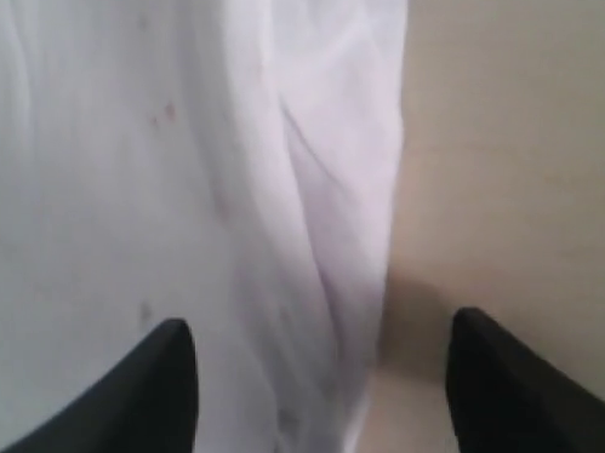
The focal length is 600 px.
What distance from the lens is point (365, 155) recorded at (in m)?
0.123

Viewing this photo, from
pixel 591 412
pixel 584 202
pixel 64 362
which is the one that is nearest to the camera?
pixel 591 412

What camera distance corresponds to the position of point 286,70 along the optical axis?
0.407 ft

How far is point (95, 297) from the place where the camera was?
18.2cm

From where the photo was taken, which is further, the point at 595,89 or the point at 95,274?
the point at 95,274

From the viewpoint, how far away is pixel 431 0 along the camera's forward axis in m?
0.114

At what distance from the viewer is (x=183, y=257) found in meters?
0.159

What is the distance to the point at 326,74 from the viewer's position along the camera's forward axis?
0.396 ft

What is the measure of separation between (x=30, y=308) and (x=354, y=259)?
12.4 cm

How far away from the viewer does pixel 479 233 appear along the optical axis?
115 millimetres

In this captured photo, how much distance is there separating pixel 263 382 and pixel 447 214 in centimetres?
6.5

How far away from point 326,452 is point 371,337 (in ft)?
0.105

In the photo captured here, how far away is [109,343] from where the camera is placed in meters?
0.181

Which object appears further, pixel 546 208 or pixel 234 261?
pixel 234 261

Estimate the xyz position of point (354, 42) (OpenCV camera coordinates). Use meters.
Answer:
(0.010, -0.036, 0.117)

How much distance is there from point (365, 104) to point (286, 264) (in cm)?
4.2

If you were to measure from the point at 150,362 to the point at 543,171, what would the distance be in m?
0.076

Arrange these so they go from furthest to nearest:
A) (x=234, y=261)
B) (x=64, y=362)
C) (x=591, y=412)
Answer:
(x=64, y=362), (x=234, y=261), (x=591, y=412)

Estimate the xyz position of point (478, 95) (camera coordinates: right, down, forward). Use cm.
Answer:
(3.3, -2.5, 11.2)

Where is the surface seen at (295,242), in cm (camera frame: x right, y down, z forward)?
(-0.2, 0.4, 13.6)

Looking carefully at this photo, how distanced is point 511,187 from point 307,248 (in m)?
0.047

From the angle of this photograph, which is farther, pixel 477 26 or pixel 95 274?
pixel 95 274

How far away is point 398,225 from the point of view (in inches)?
4.89
